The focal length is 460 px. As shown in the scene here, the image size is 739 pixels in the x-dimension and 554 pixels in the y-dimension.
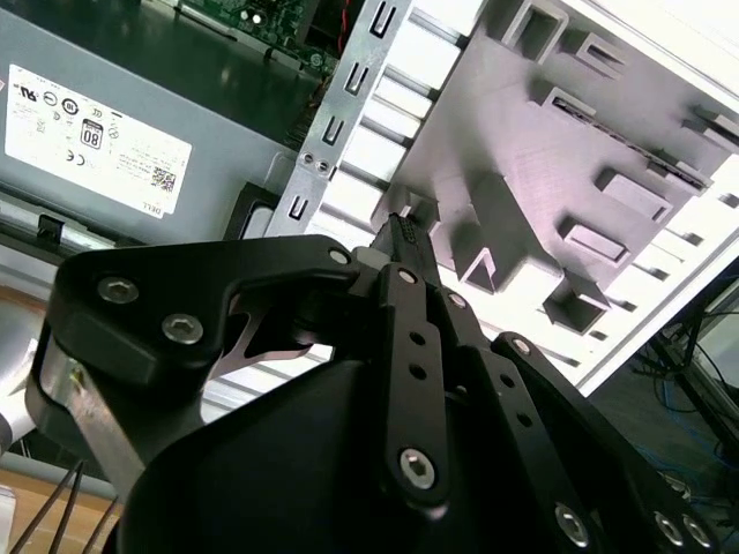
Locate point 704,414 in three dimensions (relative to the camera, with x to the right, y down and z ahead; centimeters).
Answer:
(75.2, 31.5, 101.0)

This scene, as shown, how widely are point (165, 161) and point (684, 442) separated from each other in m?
2.106

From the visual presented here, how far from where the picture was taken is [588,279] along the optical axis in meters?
0.401

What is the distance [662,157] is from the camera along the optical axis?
0.342m

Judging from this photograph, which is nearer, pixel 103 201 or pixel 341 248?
pixel 341 248

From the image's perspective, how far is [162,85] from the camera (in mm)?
189

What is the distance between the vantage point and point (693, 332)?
3.698 feet

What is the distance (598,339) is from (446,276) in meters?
0.172

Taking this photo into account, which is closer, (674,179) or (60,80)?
(60,80)

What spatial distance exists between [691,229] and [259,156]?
368mm

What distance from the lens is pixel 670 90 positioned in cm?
31.9

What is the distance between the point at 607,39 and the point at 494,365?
301 millimetres

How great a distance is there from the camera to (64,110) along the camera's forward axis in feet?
0.638

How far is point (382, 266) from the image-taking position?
133mm

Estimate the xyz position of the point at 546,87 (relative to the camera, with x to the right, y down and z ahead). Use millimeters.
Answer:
(123, -129, 313)

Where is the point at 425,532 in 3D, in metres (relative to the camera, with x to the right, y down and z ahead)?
(0.008, 0.034, 0.060)

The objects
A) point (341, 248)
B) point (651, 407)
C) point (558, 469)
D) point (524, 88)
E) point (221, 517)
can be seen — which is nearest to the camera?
point (221, 517)

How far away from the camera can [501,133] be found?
34.1 centimetres

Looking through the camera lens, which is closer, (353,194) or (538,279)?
(538,279)

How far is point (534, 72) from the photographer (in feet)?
1.039

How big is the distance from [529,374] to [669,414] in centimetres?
191.3

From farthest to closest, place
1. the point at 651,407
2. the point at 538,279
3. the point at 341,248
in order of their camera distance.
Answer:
the point at 651,407, the point at 538,279, the point at 341,248

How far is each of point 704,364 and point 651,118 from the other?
43.91 inches
